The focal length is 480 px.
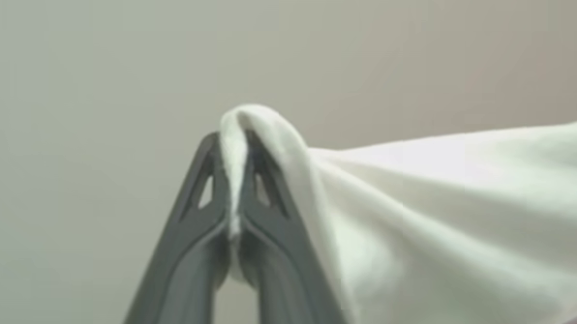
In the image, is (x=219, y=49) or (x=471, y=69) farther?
(x=471, y=69)

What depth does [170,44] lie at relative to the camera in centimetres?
29.7

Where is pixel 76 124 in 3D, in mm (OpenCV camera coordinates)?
(-147, -26, 311)

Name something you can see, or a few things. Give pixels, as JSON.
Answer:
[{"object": "garment", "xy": [565, 267]}]

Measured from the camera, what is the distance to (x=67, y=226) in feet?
1.120

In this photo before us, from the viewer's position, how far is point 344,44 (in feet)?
1.038

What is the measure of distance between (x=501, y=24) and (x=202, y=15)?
19.8cm

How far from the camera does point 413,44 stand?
12.78 inches

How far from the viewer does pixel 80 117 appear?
30.9 cm

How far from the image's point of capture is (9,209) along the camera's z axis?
32.9 cm

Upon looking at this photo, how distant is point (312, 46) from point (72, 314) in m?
0.281

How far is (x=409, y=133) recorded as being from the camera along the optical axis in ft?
1.159

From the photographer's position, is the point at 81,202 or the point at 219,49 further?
the point at 81,202

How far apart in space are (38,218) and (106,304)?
0.295 feet

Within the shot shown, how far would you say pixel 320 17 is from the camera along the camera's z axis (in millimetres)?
306

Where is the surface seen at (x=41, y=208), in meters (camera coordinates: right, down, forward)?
(-0.183, 0.035, 0.333)

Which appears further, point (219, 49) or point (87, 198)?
point (87, 198)

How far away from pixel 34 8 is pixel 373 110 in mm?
237
